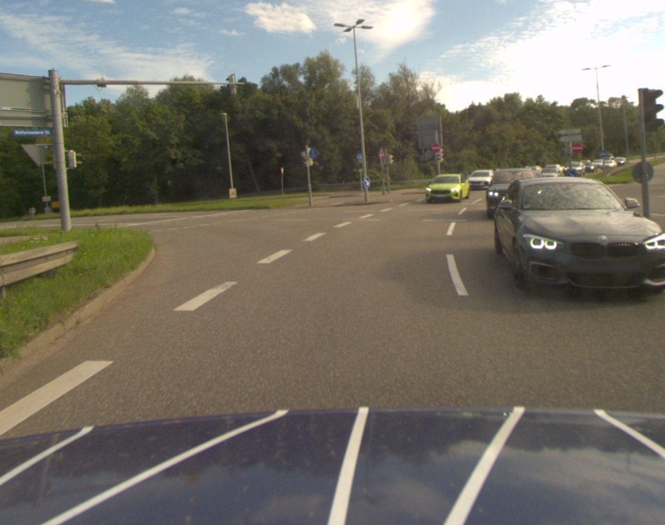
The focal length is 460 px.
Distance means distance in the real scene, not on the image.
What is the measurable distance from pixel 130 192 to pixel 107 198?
4910 mm

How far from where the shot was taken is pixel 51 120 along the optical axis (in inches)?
597

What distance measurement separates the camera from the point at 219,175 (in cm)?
5367

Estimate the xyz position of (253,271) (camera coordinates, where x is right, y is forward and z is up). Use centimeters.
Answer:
(-137, 844, -13)

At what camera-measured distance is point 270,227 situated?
52.2 feet

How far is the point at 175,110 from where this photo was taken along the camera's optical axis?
5523cm

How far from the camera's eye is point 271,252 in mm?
10526

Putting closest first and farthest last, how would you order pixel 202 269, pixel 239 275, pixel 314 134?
pixel 239 275, pixel 202 269, pixel 314 134

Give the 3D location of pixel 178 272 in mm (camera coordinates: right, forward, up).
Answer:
(-2684, 8505, -146)

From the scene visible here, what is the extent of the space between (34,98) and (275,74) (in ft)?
177

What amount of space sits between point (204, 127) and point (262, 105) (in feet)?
20.7

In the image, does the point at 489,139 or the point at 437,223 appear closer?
the point at 437,223

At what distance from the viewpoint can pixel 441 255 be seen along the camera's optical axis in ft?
30.3

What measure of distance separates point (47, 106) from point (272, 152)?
3487 cm

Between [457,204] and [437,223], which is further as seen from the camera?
[457,204]

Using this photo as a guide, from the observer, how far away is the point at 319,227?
1514 centimetres

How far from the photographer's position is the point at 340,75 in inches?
2524

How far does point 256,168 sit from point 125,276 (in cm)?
4762

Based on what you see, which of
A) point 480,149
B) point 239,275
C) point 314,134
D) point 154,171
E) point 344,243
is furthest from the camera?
point 480,149

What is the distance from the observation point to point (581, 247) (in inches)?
224

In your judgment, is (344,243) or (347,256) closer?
(347,256)

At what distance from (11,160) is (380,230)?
6788 centimetres

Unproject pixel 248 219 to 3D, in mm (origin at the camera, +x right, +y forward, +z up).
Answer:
(-3691, 20703, 1939)
